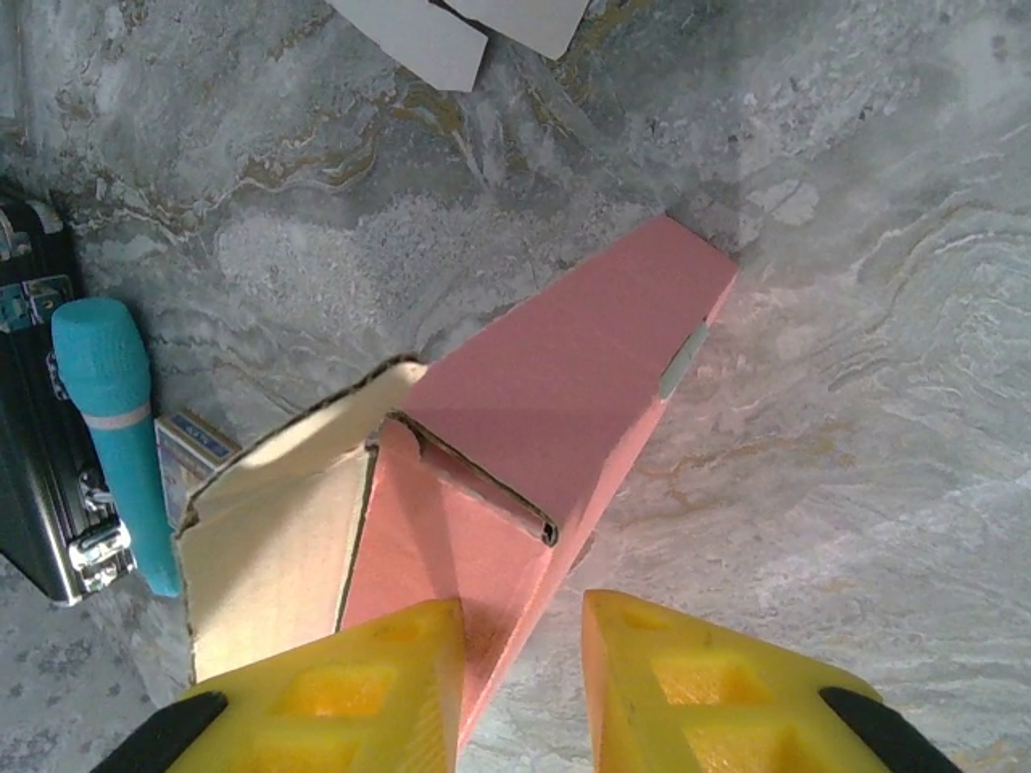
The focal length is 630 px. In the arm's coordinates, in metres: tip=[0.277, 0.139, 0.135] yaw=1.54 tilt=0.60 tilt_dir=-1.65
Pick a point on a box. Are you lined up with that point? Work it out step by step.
Box: at (506, 443)
Spot straight below the gripper: (524, 625)
Offset right in the image ~ -0.004 m
Offset up in the image ~ 0.029 m
Image right, in the arm's axes = (cos(yaw), sin(yaw)) = (cos(1.54), sin(1.54)) = (0.031, 1.000)
Image up, in the arm's axes = (-sin(yaw), cos(yaw)) = (-1.000, 0.031)
Move = offset right * image right + offset up * image up = -0.004 * (0.031, 1.000) + 0.029 * (-1.000, 0.031) = (-0.029, -0.003) m
Goal = tip + move = (0.277, 0.139) + (-0.029, -0.003) = (0.248, 0.136) m
Length of the move = sqrt((-0.029)**2 + (-0.003)**2) = 0.029 m
Lined up (within 0.02 m)? 0.029 >= 0.02, so no
